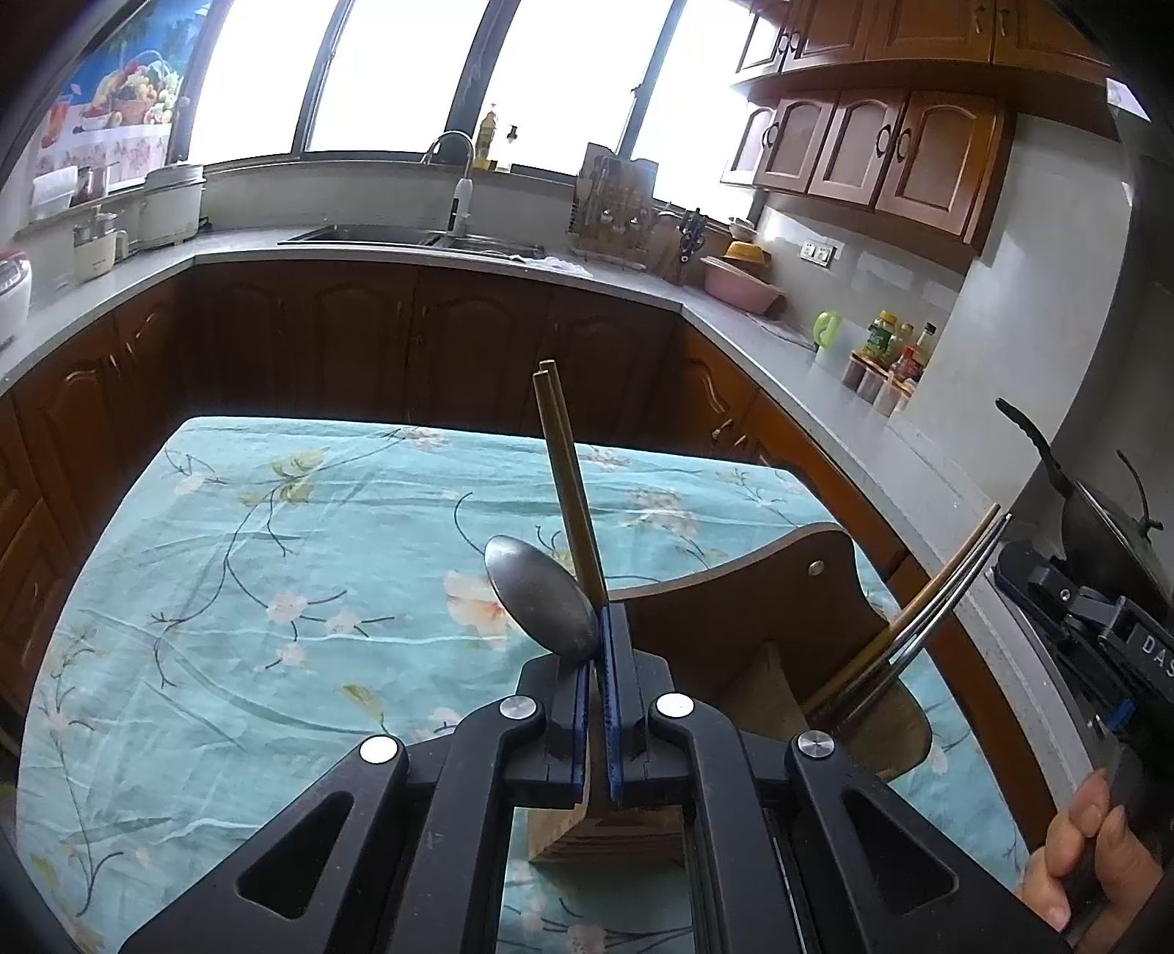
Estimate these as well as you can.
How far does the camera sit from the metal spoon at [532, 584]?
3.7 in
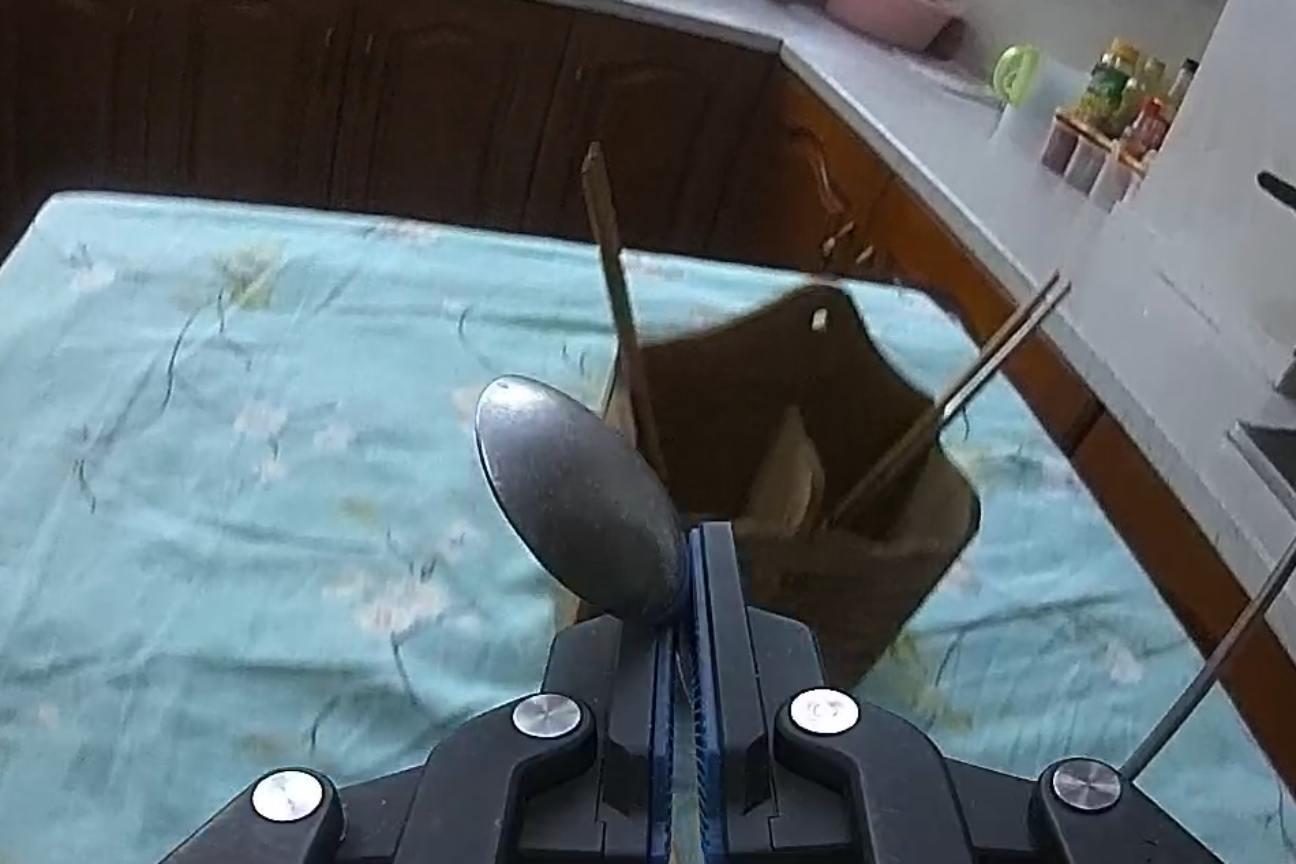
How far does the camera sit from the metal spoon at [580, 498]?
3.7 in
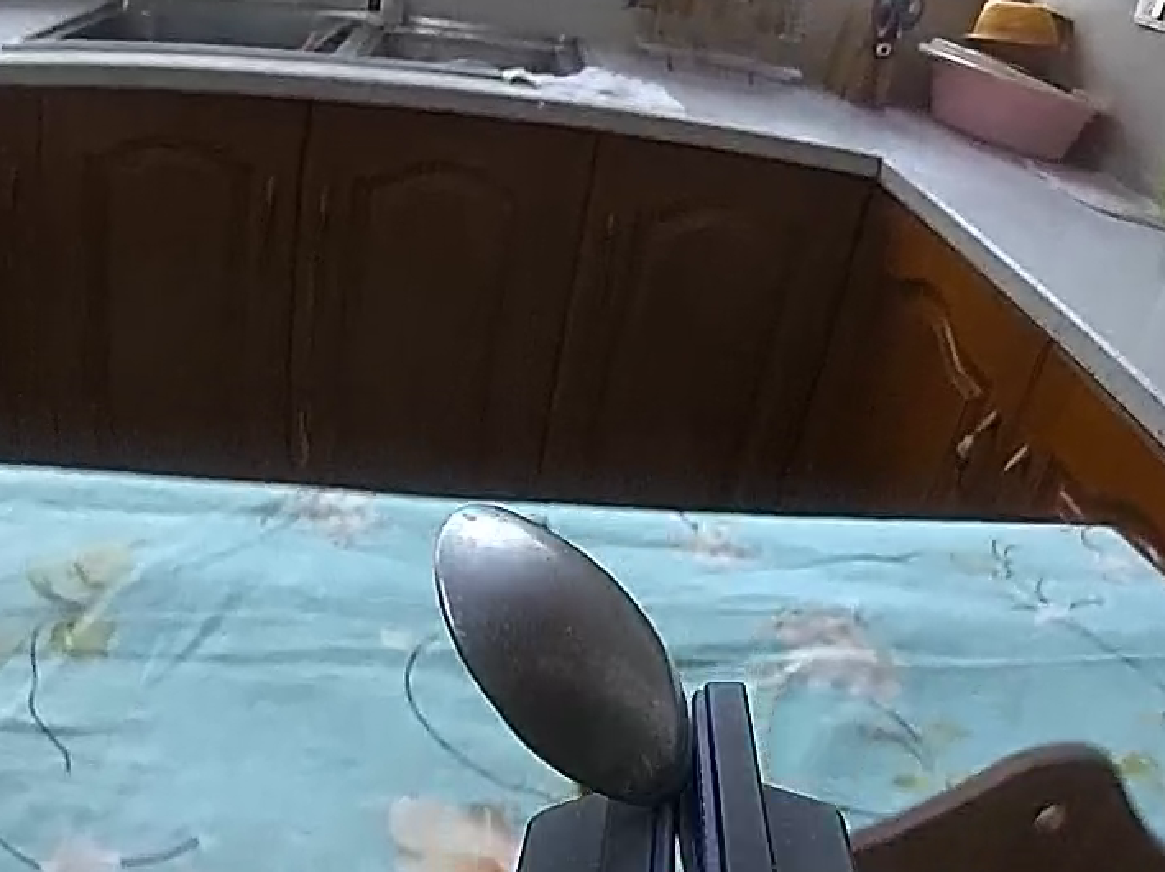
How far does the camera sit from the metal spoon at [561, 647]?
3.7 in
